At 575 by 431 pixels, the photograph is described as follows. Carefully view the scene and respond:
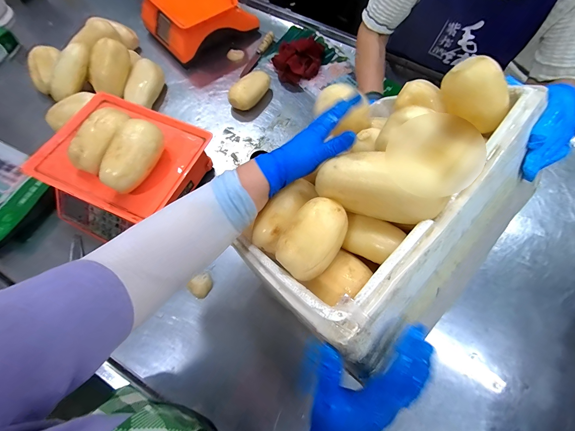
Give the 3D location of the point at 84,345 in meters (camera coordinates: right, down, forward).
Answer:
(-0.170, 0.109, 0.222)

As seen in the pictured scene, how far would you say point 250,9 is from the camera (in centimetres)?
93.0

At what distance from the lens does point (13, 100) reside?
0.793 meters

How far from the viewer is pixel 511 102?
382mm

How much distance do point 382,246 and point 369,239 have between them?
1.8 cm

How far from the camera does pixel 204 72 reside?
0.855m

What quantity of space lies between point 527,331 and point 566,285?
0.503ft

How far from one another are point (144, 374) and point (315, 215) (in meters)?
0.463

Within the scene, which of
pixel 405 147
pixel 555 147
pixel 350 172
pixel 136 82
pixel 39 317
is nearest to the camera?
pixel 39 317

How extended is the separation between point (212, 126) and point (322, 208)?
54.9 cm

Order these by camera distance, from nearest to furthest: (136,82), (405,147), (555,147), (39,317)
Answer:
(39,317)
(405,147)
(555,147)
(136,82)

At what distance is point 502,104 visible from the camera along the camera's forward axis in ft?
1.222

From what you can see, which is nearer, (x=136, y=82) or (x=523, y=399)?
(x=523, y=399)

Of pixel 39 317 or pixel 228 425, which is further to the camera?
pixel 228 425

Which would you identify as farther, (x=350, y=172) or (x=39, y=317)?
(x=350, y=172)

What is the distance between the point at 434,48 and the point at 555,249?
57.2 centimetres

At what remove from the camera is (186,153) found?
0.559 m

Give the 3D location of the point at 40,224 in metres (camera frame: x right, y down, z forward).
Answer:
(-0.575, 0.021, 0.618)

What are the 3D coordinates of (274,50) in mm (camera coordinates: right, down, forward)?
(-43, -549, 882)

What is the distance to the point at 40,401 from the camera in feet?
0.644

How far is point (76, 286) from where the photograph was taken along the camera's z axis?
8.98 inches

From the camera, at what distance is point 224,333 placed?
53.8cm

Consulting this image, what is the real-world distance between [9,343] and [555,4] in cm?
91.3
